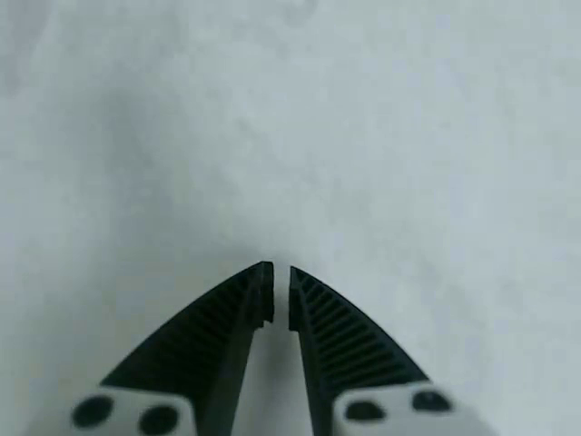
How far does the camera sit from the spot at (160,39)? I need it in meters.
0.15 m, roughly.
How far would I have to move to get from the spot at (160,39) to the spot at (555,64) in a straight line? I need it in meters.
0.13 m or so.
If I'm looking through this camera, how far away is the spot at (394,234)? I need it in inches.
The spot at (394,234) sits about 5 in away.
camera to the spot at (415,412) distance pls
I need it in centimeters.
Close to 8 cm.
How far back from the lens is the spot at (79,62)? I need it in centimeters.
I'd estimate 15 cm.
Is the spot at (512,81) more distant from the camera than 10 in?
No
